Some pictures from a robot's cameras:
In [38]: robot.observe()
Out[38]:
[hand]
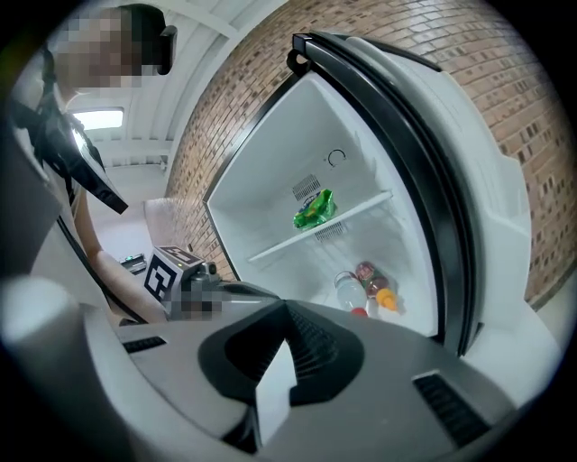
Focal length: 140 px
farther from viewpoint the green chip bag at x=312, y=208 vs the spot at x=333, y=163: the spot at x=333, y=163
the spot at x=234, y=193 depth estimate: 13.7 inches
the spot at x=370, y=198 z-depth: 11.6 inches
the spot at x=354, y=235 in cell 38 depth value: 13.5 inches
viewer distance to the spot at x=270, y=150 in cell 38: 9.9 inches
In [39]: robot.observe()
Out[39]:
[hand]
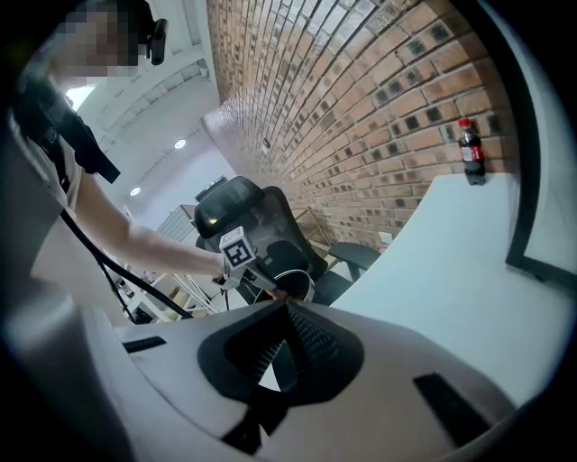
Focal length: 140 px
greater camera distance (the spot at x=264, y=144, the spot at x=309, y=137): the spot at x=264, y=144
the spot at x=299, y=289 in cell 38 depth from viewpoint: 17.2 inches
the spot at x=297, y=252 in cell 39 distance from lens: 26.6 inches
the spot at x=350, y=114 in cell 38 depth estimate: 4.5 inches
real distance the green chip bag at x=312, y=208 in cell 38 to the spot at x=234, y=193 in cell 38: 8.7 inches
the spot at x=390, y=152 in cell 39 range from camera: 15.1 inches
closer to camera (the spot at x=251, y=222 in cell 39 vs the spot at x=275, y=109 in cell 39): the spot at x=251, y=222 in cell 39
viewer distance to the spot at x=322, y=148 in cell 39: 27.0 inches
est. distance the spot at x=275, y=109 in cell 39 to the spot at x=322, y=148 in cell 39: 17.6 inches
